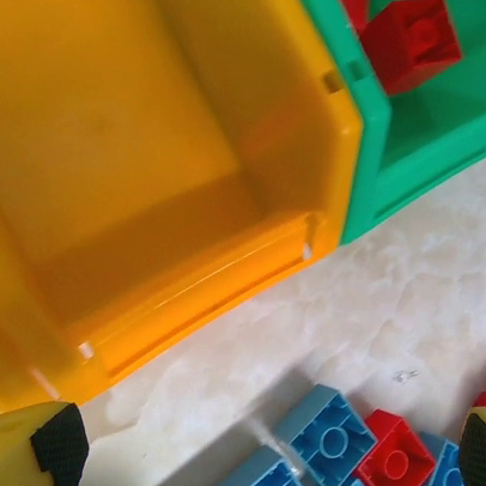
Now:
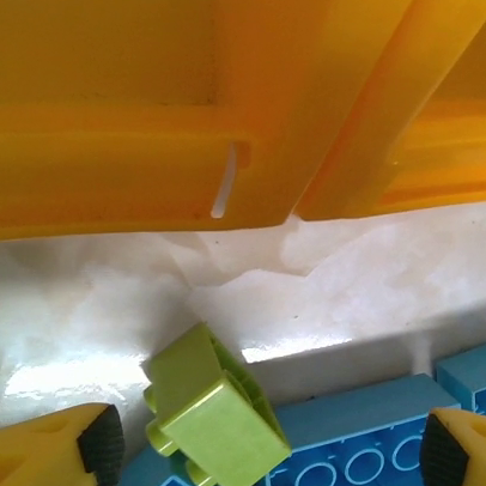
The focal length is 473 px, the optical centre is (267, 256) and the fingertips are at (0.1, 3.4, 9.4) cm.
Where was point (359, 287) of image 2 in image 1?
[181, 411]
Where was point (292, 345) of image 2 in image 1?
[154, 476]
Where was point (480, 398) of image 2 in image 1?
[300, 442]
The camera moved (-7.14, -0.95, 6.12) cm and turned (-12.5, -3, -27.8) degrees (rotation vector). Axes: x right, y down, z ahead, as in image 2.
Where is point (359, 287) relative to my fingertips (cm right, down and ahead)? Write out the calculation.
Same point in image 1: (181, 411)
Lens distortion: small
Corrected for the turn = (181, 411) rotated by (12.5, 3, 27.8) degrees = (173, 257)
Parallax in x = 173 - 359 = -186 px
Pixels from centre = 173 - 267 = -94 px
Depth = (focal length · move right - pixels from centre · move ahead) / parallax = (473 · (-7.14) - (-94) · 6.12) / (-186) = (-3377.22 - (-575.28)) / (-186) = -2801.94 / (-186) = 15.1 cm
Right of the camera = (x - centre x) · depth / focal length = (359 - 267) · 15.1 / 473 = 2.9 cm
Down from the camera = (y - centre y) · depth / focal length = (287 - 256) · 15.1 / 473 = 1.0 cm
Offset = (right, down, depth) - fingertips = (2.9, 1.0, 15.1) - (0.1, 3.4, 9.4) = (2.8, -2.4, 5.7) cm
If I closed now, would that point be between the fingertips? no
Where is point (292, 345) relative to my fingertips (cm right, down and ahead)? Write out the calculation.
Same point in image 1: (154, 476)
Lens distortion: small
Corrected for the turn = (154, 476) rotated by (12.5, 3, 27.8) degrees = (126, 297)
Parallax in x = 126 - 292 = -166 px
Pixels from centre = 126 - 267 = -141 px
Depth = (focal length · move right - pixels from centre · move ahead) / parallax = (473 · (-7.14) - (-141) · 6.12) / (-166) = (-3377.22 - (-862.92)) / (-166) = -2514.3 / (-166) = 15.1 cm
Right of the camera = (x - centre x) · depth / focal length = (292 - 267) · 15.1 / 473 = 0.8 cm
Down from the camera = (y - centre y) · depth / focal length = (345 - 256) · 15.1 / 473 = 2.8 cm
Offset = (right, down, depth) - fingertips = (0.8, 2.8, 15.1) - (0.1, 3.4, 9.4) = (0.7, -0.6, 5.7) cm
If I closed now, would that point be between the fingertips? no
